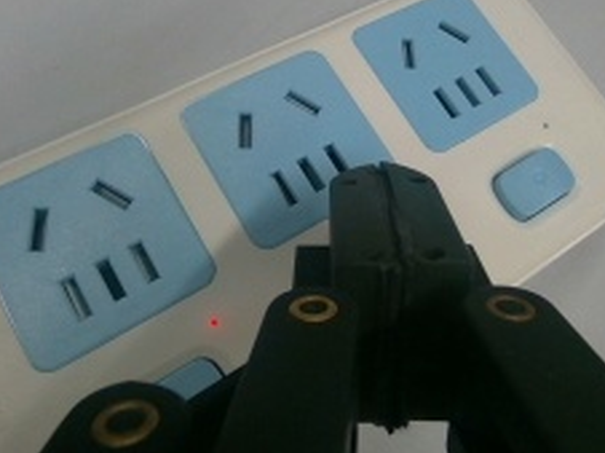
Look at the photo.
What distance is the blue button from the camera at? Tell me briefly.
Answer: It's roughly 126 mm from the lens.
Planning a pinch grasp on the blue button: how wide is it? Tell me briefly.
Answer: Just about 13 mm.
Camera-to-strip range? Tell me briefly.
Answer: Its depth is about 107 mm.
Tell me the distance between the camera and the small red light. Tell me briefly.
Answer: Approximately 104 mm.
